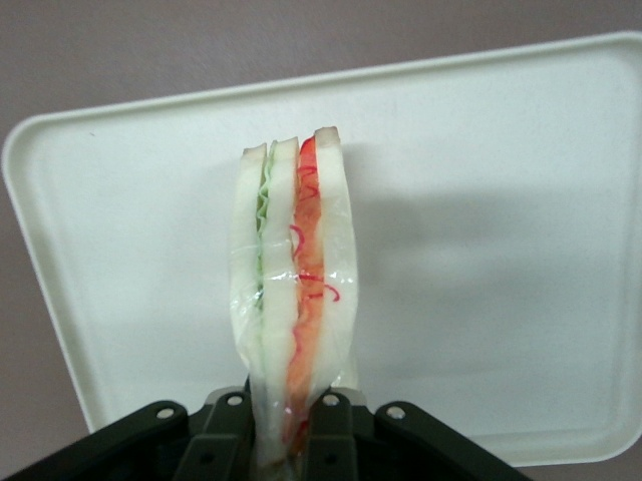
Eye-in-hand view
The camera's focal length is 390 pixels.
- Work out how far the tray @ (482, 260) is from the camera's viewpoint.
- 242 mm
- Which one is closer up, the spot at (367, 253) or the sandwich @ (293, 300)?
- the sandwich @ (293, 300)
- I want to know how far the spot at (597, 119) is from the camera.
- 218 mm
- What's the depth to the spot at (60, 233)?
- 250 mm
